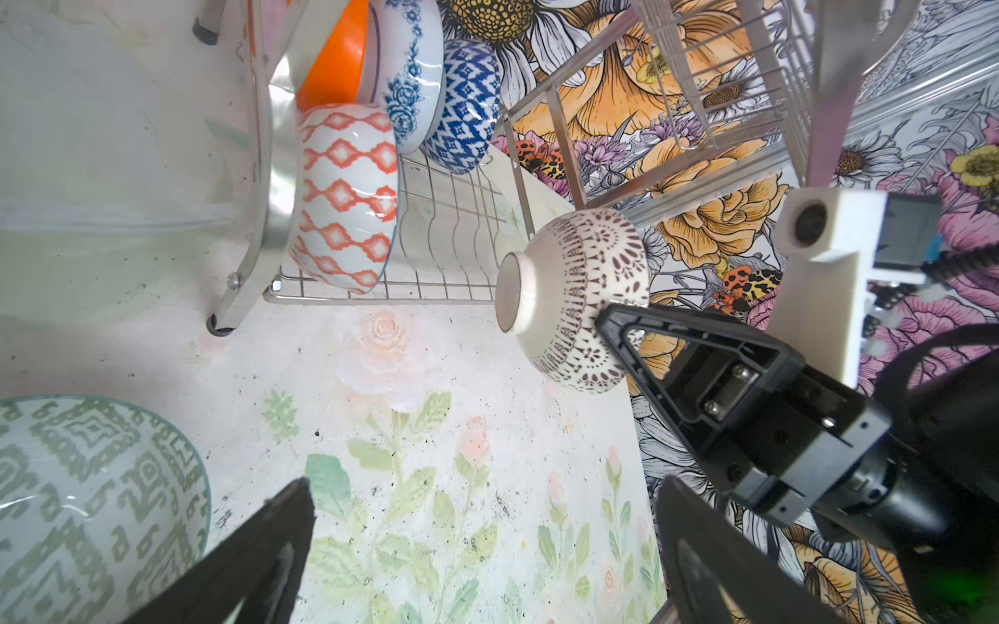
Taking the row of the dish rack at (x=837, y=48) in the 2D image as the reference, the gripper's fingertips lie below it.
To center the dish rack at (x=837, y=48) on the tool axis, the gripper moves 0.11m right and 0.10m up.
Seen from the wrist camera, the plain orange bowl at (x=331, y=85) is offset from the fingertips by 0.10m left.
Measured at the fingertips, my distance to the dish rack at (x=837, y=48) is 0.16m.
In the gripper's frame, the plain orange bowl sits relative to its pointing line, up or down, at 0.10m up.
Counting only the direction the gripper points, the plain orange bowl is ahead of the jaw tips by 0.21m.
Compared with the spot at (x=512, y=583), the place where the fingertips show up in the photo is higher.
